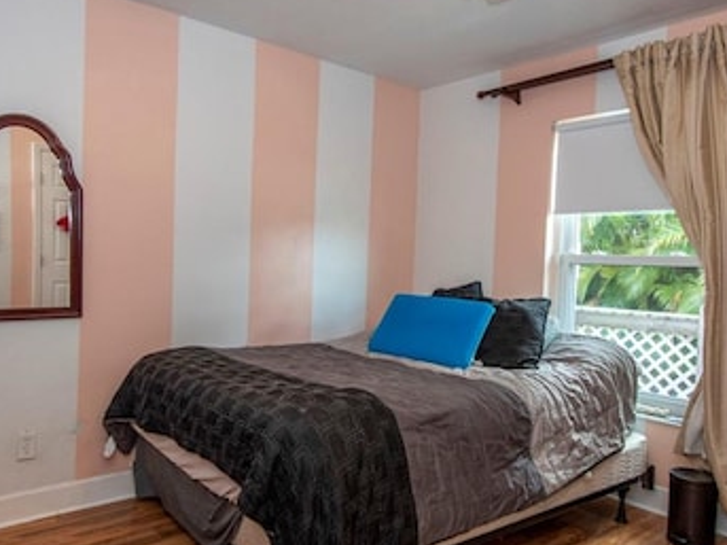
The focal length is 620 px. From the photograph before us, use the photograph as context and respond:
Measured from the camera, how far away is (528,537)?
2.84m

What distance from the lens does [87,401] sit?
9.56ft

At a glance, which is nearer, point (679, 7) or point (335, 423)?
point (335, 423)

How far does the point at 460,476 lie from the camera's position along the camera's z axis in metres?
2.23

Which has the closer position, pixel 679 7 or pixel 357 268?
pixel 679 7

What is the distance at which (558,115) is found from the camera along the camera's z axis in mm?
3632

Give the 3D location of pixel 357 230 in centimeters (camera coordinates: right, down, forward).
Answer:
(-5, -27, 406)

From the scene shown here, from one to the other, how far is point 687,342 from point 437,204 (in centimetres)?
174

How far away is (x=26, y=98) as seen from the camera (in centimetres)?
270

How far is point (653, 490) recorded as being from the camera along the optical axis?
3228 mm

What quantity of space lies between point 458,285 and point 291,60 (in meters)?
1.75

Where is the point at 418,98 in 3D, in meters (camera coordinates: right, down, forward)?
(0.37, -1.21, 4.40)

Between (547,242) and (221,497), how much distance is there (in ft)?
7.72

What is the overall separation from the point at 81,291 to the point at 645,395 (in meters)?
2.91

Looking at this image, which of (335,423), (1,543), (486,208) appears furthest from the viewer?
(486,208)

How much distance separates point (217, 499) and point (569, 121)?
2.72 metres

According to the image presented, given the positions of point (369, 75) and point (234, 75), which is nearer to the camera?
point (234, 75)

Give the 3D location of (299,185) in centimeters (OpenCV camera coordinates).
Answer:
(-39, -52, 372)

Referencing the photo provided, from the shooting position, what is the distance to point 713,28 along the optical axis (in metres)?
2.93

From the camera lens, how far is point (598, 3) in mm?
2946

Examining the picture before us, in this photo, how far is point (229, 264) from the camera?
3405mm

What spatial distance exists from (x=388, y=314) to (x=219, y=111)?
4.73ft

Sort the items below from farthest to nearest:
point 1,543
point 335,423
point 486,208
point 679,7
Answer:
point 486,208, point 679,7, point 1,543, point 335,423
